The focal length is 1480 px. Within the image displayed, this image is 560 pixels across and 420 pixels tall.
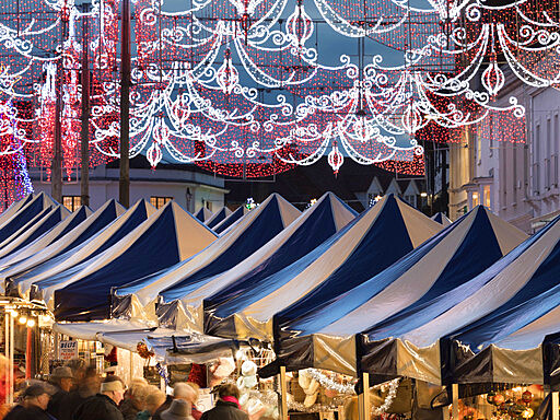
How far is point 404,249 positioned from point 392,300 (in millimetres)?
2561

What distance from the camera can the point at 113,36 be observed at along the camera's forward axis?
3187 centimetres

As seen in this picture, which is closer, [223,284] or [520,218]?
[223,284]

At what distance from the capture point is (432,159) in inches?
3042

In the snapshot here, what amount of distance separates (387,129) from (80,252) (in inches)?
872

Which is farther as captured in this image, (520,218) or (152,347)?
(520,218)

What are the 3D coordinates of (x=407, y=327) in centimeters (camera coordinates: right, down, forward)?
(105, 97, 1218)

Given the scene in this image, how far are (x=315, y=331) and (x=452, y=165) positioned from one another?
53.7 meters

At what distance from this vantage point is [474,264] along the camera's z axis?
1469 centimetres

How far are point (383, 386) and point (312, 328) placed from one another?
6.00 m

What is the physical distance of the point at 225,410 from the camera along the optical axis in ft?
42.7

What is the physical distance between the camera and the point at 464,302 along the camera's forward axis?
12.7 meters

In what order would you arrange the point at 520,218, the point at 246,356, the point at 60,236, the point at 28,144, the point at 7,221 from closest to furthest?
the point at 246,356, the point at 60,236, the point at 7,221, the point at 520,218, the point at 28,144

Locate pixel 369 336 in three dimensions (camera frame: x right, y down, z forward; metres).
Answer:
(0.72, 1.03, 11.99)

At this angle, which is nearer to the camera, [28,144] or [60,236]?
[60,236]

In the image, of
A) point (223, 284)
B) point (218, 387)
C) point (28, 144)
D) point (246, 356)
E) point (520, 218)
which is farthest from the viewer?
point (28, 144)

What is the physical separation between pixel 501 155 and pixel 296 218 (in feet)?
119

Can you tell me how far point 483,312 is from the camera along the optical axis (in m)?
12.2

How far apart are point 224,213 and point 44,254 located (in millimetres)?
4195

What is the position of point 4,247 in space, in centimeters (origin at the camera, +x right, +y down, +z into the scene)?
(-576, 79, 3130)

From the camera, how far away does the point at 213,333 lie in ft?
48.2

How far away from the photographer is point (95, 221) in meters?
27.4

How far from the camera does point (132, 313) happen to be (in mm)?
17143
